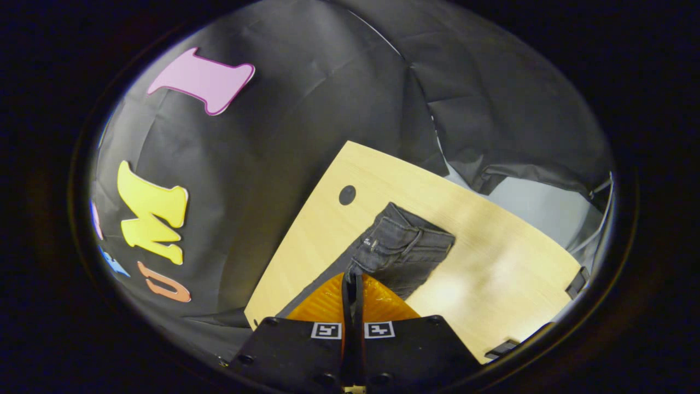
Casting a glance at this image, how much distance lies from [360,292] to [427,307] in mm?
220

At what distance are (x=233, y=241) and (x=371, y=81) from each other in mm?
715

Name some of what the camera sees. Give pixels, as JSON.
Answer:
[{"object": "waist", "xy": [404, 246]}]

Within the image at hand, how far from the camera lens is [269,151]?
41.8 centimetres

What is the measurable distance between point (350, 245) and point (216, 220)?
15.23 inches

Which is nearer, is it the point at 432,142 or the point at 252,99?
the point at 252,99

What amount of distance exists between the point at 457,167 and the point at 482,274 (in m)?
0.88

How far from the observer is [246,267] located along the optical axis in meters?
0.55

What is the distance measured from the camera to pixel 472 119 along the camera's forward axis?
538mm

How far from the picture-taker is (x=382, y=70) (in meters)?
0.40

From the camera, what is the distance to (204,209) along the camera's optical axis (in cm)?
35.9

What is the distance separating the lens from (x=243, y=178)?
1.317 ft

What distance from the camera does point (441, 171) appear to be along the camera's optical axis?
0.93 meters

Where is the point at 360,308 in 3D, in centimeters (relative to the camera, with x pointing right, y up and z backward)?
(0.5, -6.9, -8.3)

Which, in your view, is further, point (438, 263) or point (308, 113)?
point (308, 113)

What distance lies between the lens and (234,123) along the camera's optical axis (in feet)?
1.04

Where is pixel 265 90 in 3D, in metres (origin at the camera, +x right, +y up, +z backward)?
(-0.215, 0.319, -0.315)

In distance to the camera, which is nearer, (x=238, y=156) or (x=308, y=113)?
(x=238, y=156)
